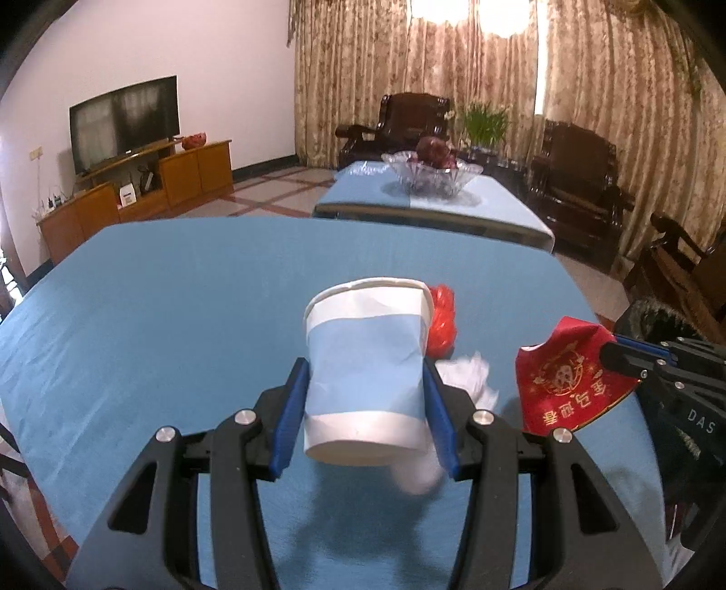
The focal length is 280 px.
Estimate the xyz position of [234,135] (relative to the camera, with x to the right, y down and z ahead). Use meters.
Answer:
(-1.541, -1.920, 2.620)

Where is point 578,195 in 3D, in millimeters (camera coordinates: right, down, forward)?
(1741, -830, 1663)

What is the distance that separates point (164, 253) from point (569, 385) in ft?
1.99

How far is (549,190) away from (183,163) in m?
3.09

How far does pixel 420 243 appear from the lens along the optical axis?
44.5 cm

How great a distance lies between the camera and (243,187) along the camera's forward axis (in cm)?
275.3

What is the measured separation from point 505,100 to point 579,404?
2807 mm

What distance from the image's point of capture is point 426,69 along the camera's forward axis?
2068 mm

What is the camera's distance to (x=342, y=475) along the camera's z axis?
0.16 meters

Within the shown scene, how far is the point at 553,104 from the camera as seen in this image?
1608 millimetres

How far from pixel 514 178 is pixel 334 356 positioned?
2.22 m

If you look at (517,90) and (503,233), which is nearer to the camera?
(503,233)

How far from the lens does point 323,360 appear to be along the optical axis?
0.11m

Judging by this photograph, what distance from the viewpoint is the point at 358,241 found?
1.450 ft

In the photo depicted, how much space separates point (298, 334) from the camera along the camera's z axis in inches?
10.85

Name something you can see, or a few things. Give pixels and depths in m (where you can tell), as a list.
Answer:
- blue table (159,317): 0.283 m
- glass fruit bowl (431,177)
- TV cabinet (136,195): 1.802 m

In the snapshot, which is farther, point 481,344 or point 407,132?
point 407,132

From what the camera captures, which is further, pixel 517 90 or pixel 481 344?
pixel 517 90
